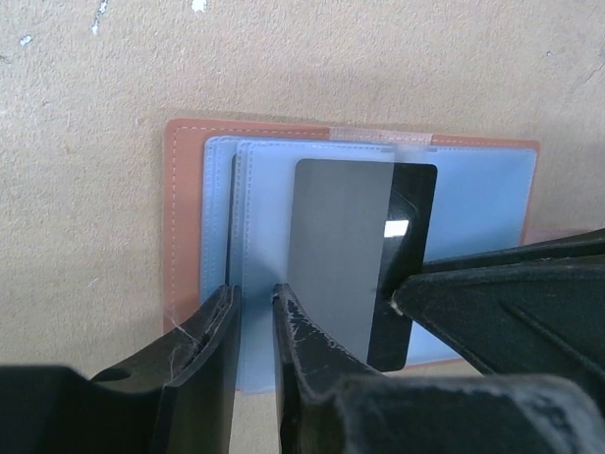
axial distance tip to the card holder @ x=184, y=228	0.6in
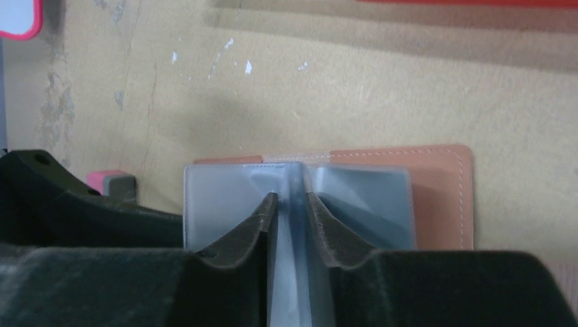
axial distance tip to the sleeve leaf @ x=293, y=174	0.5in
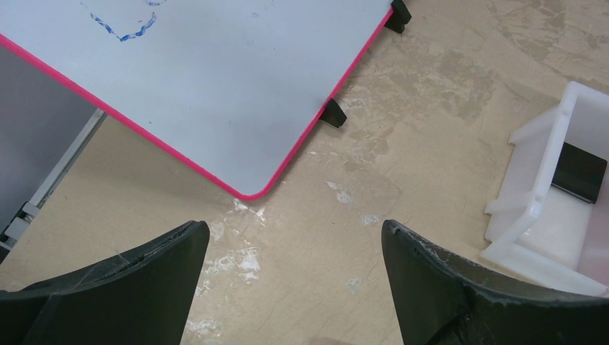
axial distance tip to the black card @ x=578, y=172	5.9in
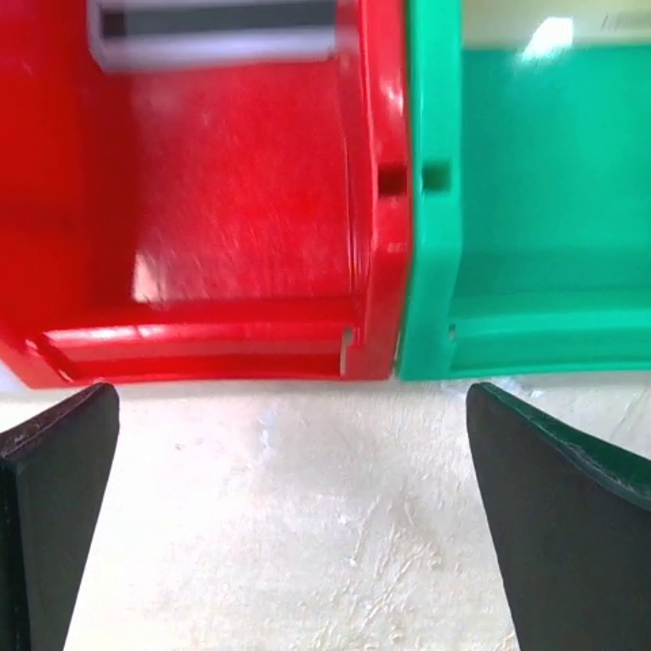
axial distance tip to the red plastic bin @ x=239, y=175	3.8in
